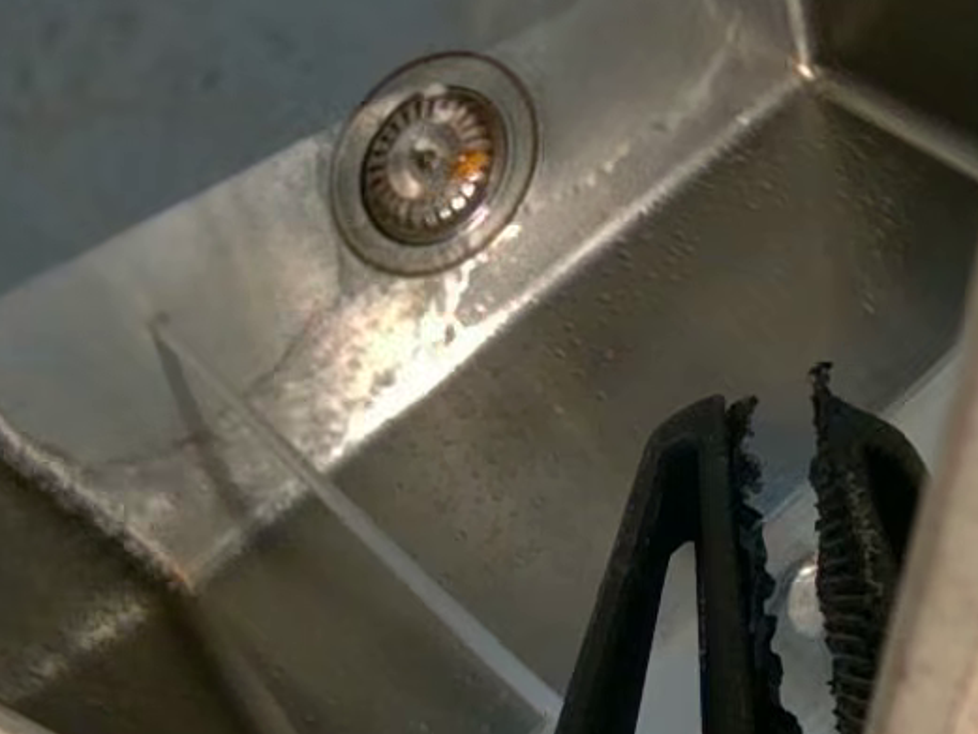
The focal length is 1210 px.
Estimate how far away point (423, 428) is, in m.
0.657
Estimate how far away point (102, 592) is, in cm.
55.2
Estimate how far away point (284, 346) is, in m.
0.599
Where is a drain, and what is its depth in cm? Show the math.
Position in the image: (434, 154)
Opposite edges: (381, 268), (485, 59)
Apparent size = √((485 - 381)² + (268 - 59)²) = 233 px
Actual size ≈ 11.5 cm
Depth = focal length × actual size / apparent size = 1210 × 11.5 / 233 = 59.7 cm
